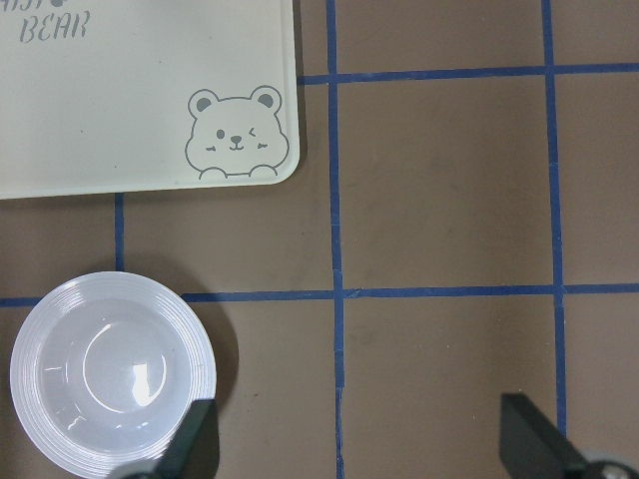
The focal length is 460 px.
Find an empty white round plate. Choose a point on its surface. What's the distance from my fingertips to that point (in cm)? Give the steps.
Where the fingertips would meet: at (356, 409), depth ≈ 16.0 cm
Empty white round plate: at (112, 375), depth ≈ 51.6 cm
Ahead = object depth - fingertip depth = 51.6 - 16.0 = 35.6 cm
Right of the fingertips ≈ -25.0 cm
Down from the fingertips ≈ 9.6 cm
Straight-line distance = sqrt(ahead^2 + right^2 + down^2) = sqrt(35.6^2 + (-25.0)^2 + 9.6^2) = 44.5 cm
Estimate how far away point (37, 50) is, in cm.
52.7
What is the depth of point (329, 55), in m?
0.52
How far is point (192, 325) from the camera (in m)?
0.48
